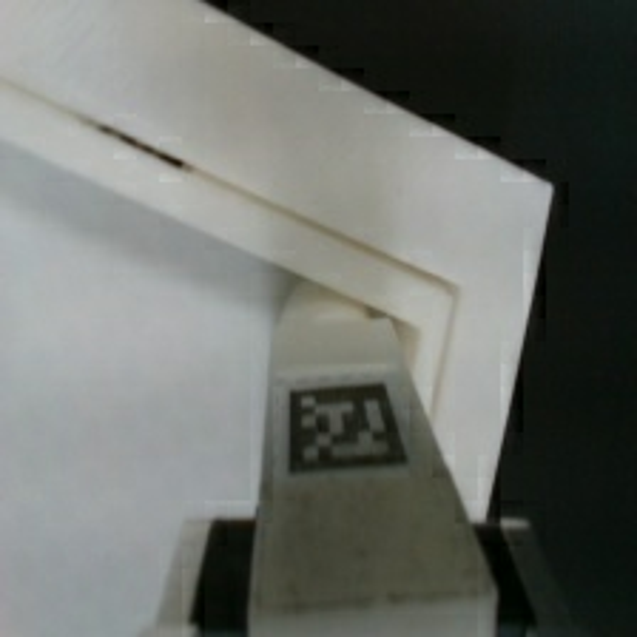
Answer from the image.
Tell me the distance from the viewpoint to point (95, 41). Looks like 9.9 cm.
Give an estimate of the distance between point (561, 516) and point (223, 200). That's roughly 13.8 cm.
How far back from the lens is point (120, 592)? I'd estimate 14.9 cm.
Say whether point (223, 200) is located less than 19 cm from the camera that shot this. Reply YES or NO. YES.
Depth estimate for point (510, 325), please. Maybe 12.1 cm.
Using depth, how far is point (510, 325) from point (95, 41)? Around 10.9 cm.
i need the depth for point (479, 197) 11.5 cm.
